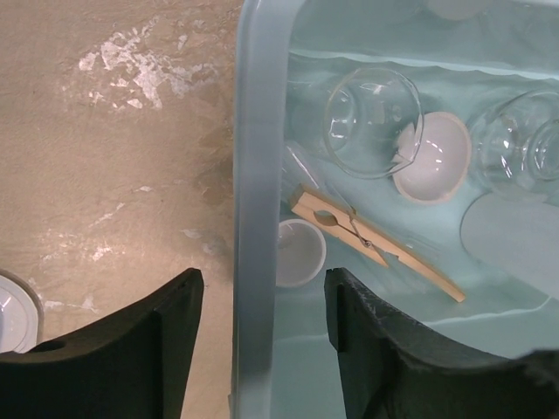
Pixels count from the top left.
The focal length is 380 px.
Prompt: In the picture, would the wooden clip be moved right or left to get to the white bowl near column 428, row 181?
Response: Right.

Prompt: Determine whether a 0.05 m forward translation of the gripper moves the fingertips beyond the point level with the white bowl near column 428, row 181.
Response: No.

